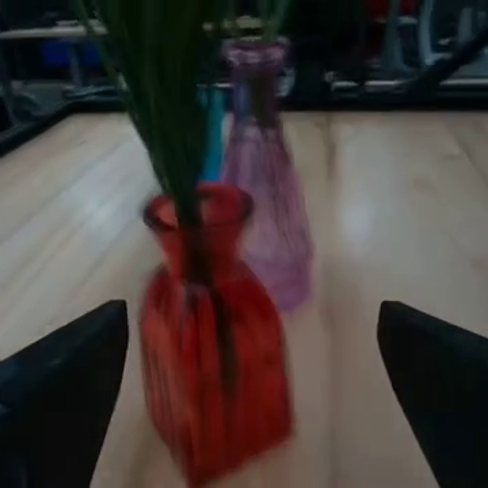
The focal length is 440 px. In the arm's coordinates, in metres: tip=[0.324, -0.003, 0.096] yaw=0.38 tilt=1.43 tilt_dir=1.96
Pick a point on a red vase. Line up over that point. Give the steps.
Red vase: at (210, 323)
Spot straight below the gripper: below the image
Gap right in the image ≈ -0.014 m
Gap up in the image ≈ 0.032 m
Image right, in the arm's axes = (cos(yaw), sin(yaw)) = (cos(0.38), sin(0.38)) = (0.929, 0.371)
Image up, in the arm's axes = (-sin(yaw), cos(yaw)) = (-0.371, 0.929)
Move = gap right * image right + gap up * image up = -0.014 * (0.929, 0.371) + 0.032 * (-0.371, 0.929) = (-0.025, 0.025) m
Target = tip + move = (0.324, -0.003) + (-0.025, 0.025) = (0.299, 0.022) m
Distance to move = sqrt((-0.025)^2 + 0.025^2) = 0.035 m
Lined up already (within 0.02 m)? 0.035 >= 0.02, so no
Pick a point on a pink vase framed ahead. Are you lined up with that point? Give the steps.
Pink vase framed ahead: at (259, 164)
Spot straight below the gripper: below the image
Gap right in the image ≈ 0.009 m
Gap up in the image ≈ 0.134 m
Image right, in the arm's axes = (cos(yaw), sin(yaw)) = (cos(0.38), sin(0.38)) = (0.929, 0.371)
Image up, in the arm's axes = (-sin(yaw), cos(yaw)) = (-0.371, 0.929)
Move = gap right * image right + gap up * image up = 0.009 * (0.929, 0.371) + 0.134 * (-0.371, 0.929) = (-0.041, 0.128) m
Target = tip + move = (0.324, -0.003) + (-0.041, 0.128) = (0.283, 0.125) m
Distance to move = sqrt((-0.041)^2 + 0.128^2) = 0.134 m
Lined up (within 0.02 m)? 0.134 >= 0.02, so no
